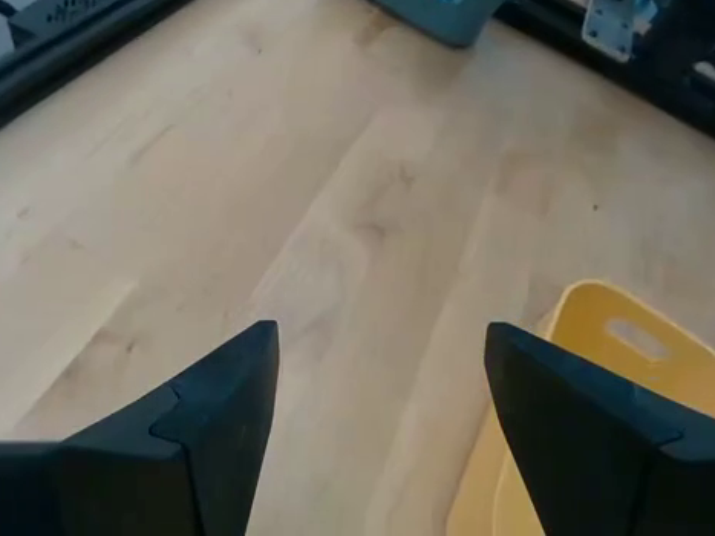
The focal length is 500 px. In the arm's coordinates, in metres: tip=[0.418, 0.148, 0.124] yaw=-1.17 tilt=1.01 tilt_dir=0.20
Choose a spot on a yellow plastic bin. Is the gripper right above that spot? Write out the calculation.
Yellow plastic bin: pixel (605, 326)
Spot straight below the gripper: (274, 482)
Offset right in the picture: about 0.157 m
Offset up in the picture: about 0.074 m
Picture right, in the arm's axes = (cos(yaw), sin(yaw)) = (cos(-1.17), sin(-1.17)) = (0.390, -0.921)
Picture up, in the arm's axes = (-sin(yaw), cos(yaw)) = (0.921, 0.390)
Move = offset right * picture right + offset up * picture up = 0.157 * (0.390, -0.921) + 0.074 * (0.921, 0.390) = (0.129, -0.116) m
Target = tip + move = (0.418, 0.148) + (0.129, -0.116) = (0.547, 0.032) m
Distance to move = sqrt(0.129^2 + (-0.116)^2) = 0.173 m
Lined up (within 0.02 m)? 0.173 >= 0.02, so no
